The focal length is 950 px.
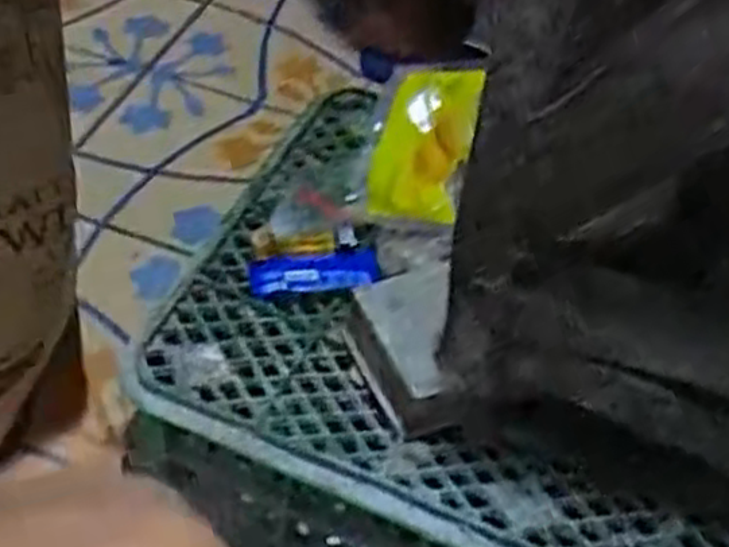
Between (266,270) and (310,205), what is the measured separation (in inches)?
2.99

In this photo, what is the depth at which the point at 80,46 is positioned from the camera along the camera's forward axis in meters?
1.111

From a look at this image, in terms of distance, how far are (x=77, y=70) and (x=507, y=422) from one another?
0.726 metres

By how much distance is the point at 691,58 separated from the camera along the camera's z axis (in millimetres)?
478

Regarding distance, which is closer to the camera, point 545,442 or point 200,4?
point 545,442

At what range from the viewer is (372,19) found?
116.5 centimetres

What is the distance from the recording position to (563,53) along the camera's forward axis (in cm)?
48.4

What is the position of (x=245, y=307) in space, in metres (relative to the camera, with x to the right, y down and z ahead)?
(-0.091, 0.026, 0.723)

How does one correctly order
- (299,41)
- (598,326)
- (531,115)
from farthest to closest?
(299,41), (598,326), (531,115)

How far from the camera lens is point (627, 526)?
0.636m

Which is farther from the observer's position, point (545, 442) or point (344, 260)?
point (344, 260)

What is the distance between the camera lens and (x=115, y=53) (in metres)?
1.138

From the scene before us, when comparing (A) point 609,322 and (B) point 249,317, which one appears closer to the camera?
(A) point 609,322

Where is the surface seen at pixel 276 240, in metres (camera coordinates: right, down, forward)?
(-0.070, -0.026, 0.752)

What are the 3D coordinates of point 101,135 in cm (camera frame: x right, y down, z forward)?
(-29.1, -15.3, 103.4)

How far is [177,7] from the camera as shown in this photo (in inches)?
49.32

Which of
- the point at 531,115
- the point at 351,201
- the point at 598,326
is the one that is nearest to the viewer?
the point at 531,115

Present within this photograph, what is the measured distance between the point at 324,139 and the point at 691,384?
38.7 cm

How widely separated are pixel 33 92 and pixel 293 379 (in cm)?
26.9

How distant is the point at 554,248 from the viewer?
0.579 m

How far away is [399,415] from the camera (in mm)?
651

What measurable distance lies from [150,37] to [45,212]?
63.6cm

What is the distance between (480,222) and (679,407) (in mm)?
180
